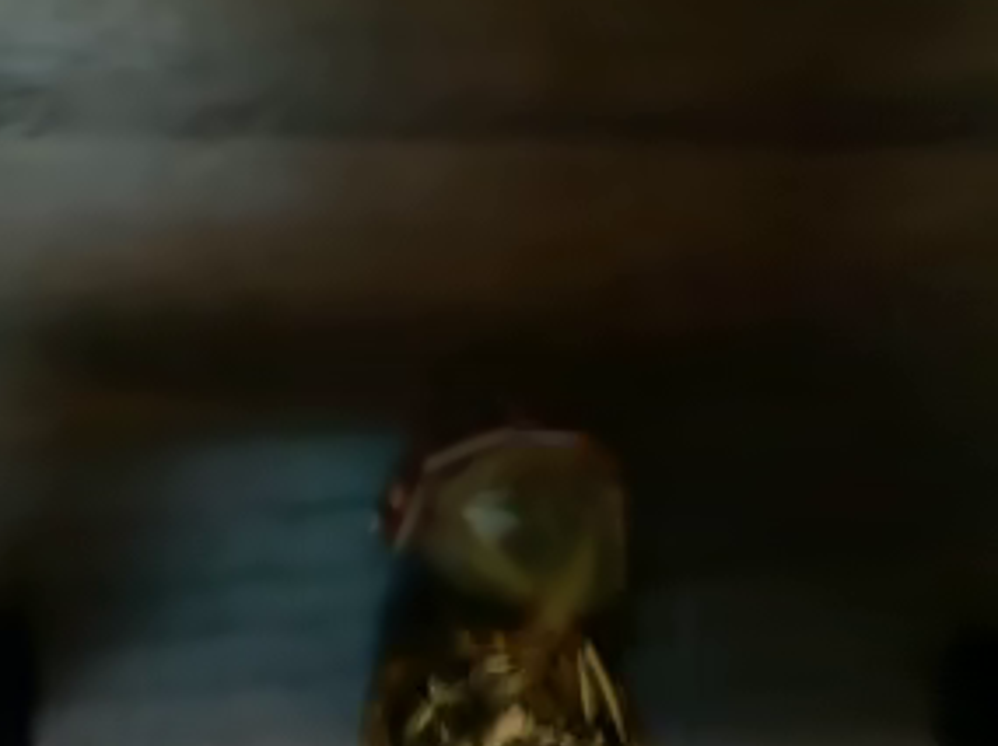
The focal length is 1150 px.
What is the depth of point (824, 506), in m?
0.093
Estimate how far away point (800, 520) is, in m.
0.093
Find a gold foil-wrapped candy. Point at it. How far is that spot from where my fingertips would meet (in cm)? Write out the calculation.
Where the fingertips would meet: pixel (501, 615), depth ~ 9.9 cm
Gold foil-wrapped candy: pixel (499, 744), depth ~ 8.6 cm
Forward = object depth - fingertip depth = 8.6 - 9.9 = -1.3 cm
Right of the fingertips ~ 0.0 cm
Down from the fingertips ~ 0.6 cm
Straight-line distance = sqrt(forward**2 + right**2 + down**2) = sqrt((-1.3)**2 + 0.0**2 + 0.6**2) = 1.4 cm
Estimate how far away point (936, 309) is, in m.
0.088
